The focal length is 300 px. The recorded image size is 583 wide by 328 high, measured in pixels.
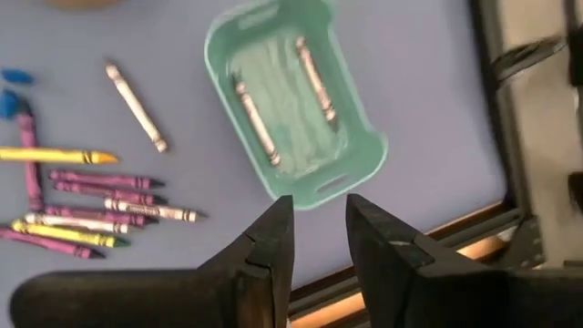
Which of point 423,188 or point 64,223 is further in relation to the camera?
point 423,188

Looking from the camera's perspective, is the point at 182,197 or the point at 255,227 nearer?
the point at 255,227

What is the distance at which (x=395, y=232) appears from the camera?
0.255 feet

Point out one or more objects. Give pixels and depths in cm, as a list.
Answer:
- teal tray (296, 104): 28.4 cm

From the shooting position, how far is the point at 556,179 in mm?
340

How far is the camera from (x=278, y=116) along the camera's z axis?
0.926 feet

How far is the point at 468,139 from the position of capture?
32.5 centimetres

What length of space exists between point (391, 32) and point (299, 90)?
10.9cm

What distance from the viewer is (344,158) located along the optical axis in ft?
0.953

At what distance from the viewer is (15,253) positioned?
0.258 m

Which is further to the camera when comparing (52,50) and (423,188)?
(423,188)

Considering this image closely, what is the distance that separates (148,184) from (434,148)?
28.6cm

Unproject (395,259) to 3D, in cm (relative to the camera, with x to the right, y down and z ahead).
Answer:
(2.4, 2.2, 6.8)

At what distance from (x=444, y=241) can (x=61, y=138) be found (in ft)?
1.256

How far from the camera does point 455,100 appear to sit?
316 mm

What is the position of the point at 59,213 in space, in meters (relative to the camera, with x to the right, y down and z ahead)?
(-0.198, 0.043, 0.255)

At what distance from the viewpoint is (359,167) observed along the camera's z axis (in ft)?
0.862

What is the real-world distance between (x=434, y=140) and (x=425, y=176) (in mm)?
39
